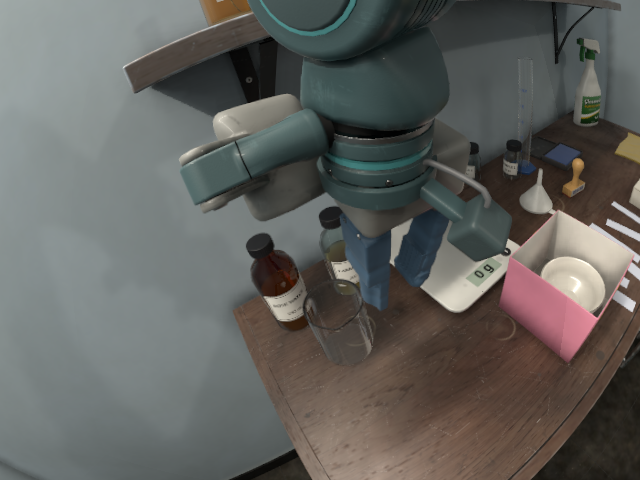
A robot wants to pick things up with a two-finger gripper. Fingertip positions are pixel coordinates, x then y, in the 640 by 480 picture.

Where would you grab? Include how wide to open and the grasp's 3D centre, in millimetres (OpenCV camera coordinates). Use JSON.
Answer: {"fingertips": [[526, 182], [550, 187]], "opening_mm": 49, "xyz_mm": [401, -100, 481]}

